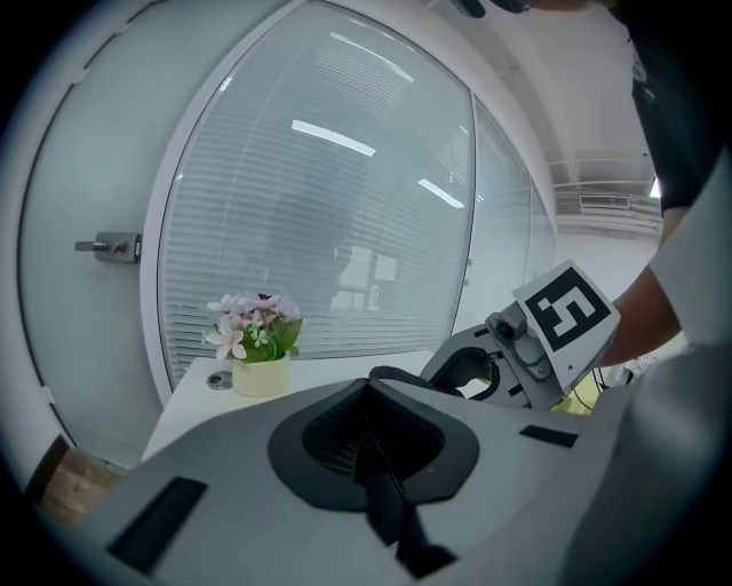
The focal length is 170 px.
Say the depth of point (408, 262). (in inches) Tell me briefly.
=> Seen from the camera, point (408, 262) lies at a depth of 23.3 inches.
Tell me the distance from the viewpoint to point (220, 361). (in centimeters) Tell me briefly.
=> The distance from the camera to point (220, 361) is 33.7 centimeters.
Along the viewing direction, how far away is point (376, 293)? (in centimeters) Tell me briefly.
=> Point (376, 293) sits 55.5 centimeters from the camera.
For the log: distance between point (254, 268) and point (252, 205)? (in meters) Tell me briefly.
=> A straight line from point (254, 268) to point (252, 205) would be 0.155 meters long.
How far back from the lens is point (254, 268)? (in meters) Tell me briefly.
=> The camera sees point (254, 268) at a depth of 0.383 meters.
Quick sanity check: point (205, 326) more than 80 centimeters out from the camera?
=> nope
